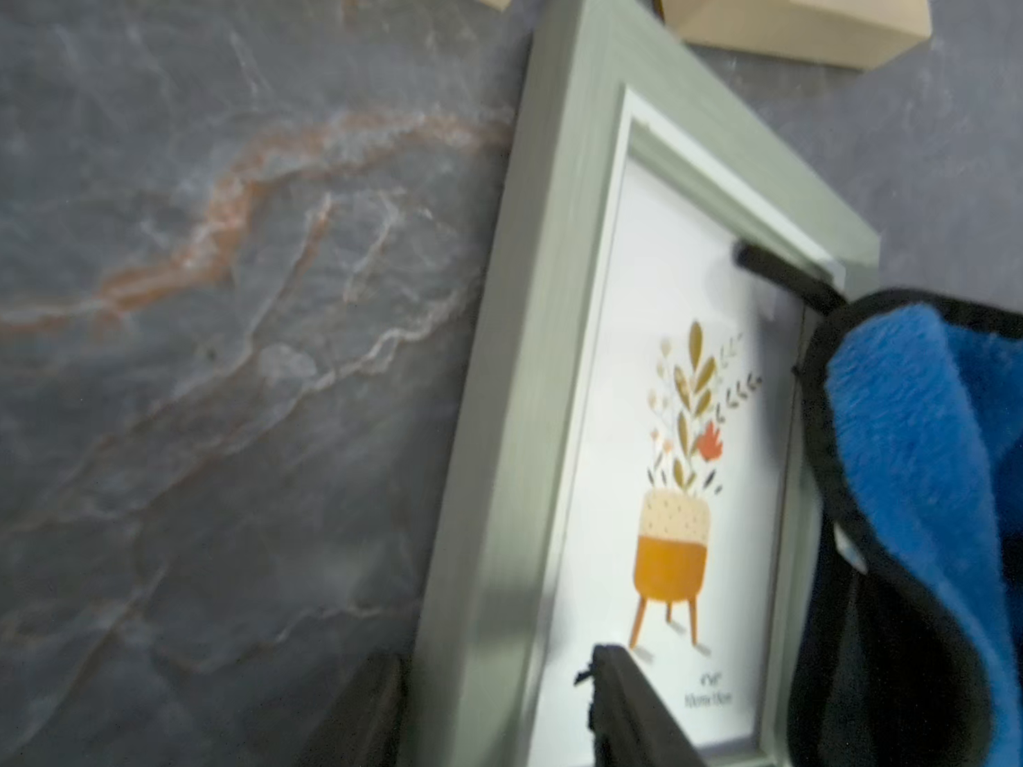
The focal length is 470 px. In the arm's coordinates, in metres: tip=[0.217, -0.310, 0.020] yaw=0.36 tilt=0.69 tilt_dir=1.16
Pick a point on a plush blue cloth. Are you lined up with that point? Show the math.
Plush blue cloth: at (938, 396)
Spot straight below the gripper: (479, 672)
Error right in the picture ≈ 0.114 m
Error up in the picture ≈ 0.054 m
Picture right, in the arm's axes = (cos(yaw), sin(yaw)) = (cos(0.36), sin(0.36)) = (0.936, 0.352)
Picture up, in the arm's axes = (-sin(yaw), cos(yaw)) = (-0.352, 0.936)
Move = error right × picture right + error up × picture up = 0.114 × (0.936, 0.352) + 0.054 × (-0.352, 0.936) = (0.088, 0.091) m
New position = tip + move = (0.217, -0.310) + (0.088, 0.091) = (0.305, -0.219) m
Length of the move = √(0.088² + 0.091²) = 0.127 m
Lined up (within 0.02 m)? 0.127 ≥ 0.02, so no
